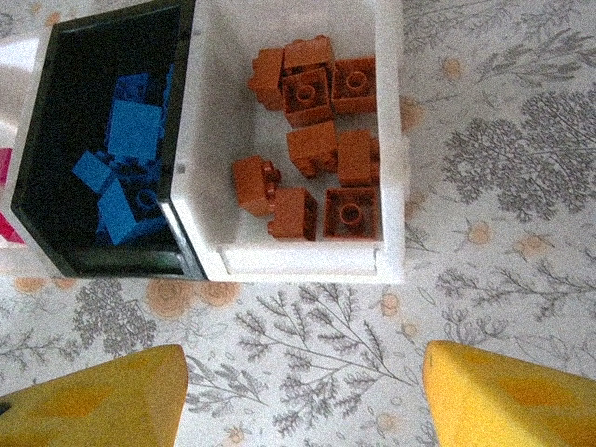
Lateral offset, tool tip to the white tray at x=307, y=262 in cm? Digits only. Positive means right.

0.4

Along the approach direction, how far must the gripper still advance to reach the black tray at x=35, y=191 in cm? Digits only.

15.5

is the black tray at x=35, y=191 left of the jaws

yes

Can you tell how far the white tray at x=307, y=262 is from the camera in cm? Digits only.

20.5

